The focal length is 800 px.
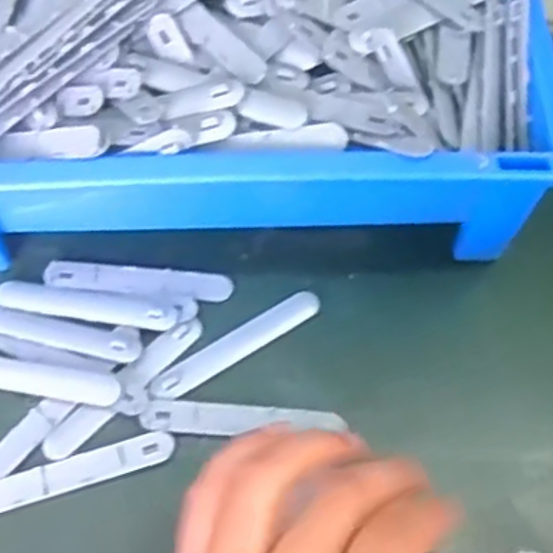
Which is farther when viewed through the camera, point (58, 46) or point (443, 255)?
point (443, 255)

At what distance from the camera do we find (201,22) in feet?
1.254

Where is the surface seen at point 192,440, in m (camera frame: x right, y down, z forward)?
(-0.039, 0.076, 0.372)

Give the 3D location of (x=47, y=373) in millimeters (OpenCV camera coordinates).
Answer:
(-111, 47, 384)

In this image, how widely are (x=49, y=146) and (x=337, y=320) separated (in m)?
0.166

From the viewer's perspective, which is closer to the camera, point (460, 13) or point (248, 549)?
point (248, 549)

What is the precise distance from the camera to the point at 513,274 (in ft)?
1.400

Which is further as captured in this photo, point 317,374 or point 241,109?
point 317,374

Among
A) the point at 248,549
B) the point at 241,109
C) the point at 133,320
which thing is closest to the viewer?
the point at 248,549

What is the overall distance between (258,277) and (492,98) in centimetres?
14.4

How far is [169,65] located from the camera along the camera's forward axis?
375 mm

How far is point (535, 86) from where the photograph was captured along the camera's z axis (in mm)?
374

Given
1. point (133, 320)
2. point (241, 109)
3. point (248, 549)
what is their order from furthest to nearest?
point (133, 320)
point (241, 109)
point (248, 549)

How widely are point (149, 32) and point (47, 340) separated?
15.8 centimetres

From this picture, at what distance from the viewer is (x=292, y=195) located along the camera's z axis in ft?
1.337

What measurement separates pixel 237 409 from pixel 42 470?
0.094 metres

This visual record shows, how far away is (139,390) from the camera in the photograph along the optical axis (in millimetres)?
378

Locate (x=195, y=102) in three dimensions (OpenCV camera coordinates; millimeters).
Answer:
(-36, -78, 356)

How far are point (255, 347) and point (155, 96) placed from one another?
13.1 centimetres

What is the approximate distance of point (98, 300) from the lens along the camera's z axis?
0.402 metres

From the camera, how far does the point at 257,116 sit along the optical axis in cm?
35.8

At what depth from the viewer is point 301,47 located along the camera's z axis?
0.379m

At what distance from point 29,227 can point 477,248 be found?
227 millimetres
